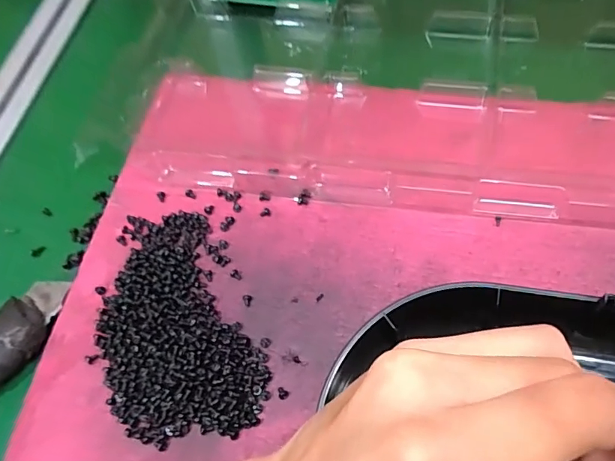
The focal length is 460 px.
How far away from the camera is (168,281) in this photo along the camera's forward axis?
0.28 m

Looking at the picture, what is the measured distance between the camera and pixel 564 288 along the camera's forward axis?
241 millimetres

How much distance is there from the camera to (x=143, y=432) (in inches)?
9.62

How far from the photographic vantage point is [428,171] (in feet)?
0.96

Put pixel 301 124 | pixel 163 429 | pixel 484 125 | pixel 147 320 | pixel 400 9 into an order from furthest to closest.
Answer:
1. pixel 400 9
2. pixel 301 124
3. pixel 484 125
4. pixel 147 320
5. pixel 163 429

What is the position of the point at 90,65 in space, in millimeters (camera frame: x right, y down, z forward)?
(-156, -118, 391)

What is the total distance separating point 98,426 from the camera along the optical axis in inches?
9.92

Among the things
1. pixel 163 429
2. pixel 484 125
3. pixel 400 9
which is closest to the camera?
pixel 163 429

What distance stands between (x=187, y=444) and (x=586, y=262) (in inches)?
9.43

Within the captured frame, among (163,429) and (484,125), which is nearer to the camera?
(163,429)

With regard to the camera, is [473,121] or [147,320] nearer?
[147,320]

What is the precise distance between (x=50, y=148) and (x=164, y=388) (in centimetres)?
19.5

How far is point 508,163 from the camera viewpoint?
28.8 cm

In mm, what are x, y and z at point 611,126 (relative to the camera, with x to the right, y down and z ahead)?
(201, -69, 288)

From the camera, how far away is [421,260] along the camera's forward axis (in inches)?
10.41

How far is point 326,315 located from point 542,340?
0.467 feet

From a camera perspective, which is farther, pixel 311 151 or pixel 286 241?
pixel 311 151

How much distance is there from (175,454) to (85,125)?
0.773 ft

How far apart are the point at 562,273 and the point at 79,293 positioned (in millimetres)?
282

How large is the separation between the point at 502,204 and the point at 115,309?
235 mm

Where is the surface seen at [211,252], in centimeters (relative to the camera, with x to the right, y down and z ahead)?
(-5.6, 1.5, 29.3)

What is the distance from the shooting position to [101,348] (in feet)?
0.89

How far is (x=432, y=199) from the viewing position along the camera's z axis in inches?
11.11
